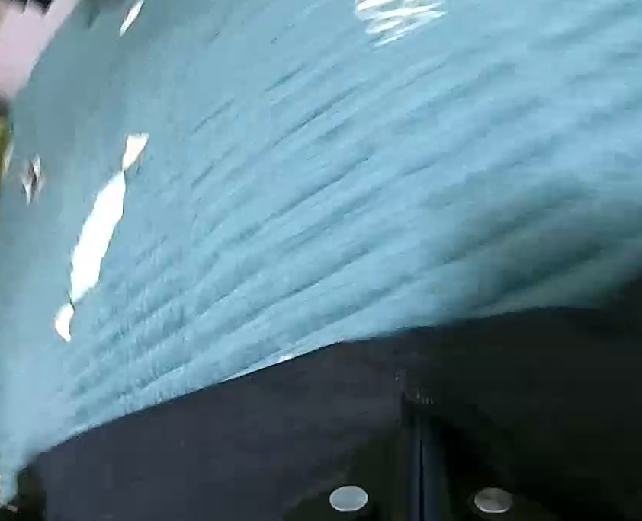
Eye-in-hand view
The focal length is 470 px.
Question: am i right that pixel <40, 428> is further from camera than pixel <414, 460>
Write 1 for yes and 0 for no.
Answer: 1

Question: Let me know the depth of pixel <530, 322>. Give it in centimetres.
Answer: 10.8 centimeters

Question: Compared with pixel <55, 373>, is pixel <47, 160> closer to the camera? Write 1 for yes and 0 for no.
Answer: 0

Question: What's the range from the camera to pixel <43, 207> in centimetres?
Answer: 37.0 centimeters

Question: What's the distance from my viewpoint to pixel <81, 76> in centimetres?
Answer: 40.9 centimeters

